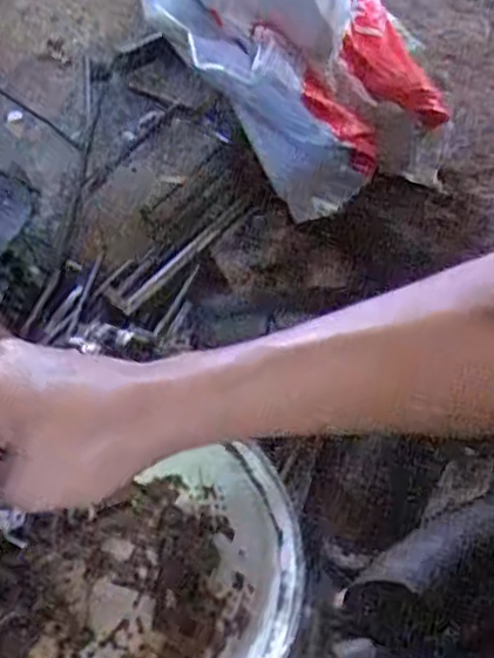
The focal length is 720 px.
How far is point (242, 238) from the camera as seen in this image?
733mm

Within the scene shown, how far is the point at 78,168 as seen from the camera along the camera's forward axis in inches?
31.73

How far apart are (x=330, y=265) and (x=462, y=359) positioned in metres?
0.415

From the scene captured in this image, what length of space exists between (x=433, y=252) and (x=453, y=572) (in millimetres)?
355

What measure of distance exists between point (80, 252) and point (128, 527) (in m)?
0.318

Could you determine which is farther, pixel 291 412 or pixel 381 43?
pixel 381 43

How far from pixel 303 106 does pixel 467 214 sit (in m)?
0.229

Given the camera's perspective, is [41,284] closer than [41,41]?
Yes

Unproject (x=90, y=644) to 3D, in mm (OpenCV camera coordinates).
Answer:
(-98, 197, 471)

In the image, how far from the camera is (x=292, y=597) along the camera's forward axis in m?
0.422

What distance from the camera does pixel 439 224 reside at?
2.476 ft

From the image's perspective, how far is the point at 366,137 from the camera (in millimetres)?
701

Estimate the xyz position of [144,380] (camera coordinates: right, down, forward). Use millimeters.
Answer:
(-46, 23, 329)

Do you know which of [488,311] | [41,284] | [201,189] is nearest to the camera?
[488,311]

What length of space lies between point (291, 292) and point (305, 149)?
5.67 inches

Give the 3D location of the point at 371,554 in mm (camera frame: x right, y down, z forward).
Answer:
(90, 161, 526)

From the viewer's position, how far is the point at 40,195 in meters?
0.754

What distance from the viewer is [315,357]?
313mm

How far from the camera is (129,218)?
0.758 meters

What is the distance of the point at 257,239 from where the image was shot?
73.3 cm

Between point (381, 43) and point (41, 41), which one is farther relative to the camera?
point (41, 41)

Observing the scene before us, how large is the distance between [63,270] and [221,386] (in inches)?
16.53

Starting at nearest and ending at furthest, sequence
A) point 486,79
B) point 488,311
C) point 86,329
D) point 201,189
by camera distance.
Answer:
point 488,311 → point 86,329 → point 201,189 → point 486,79
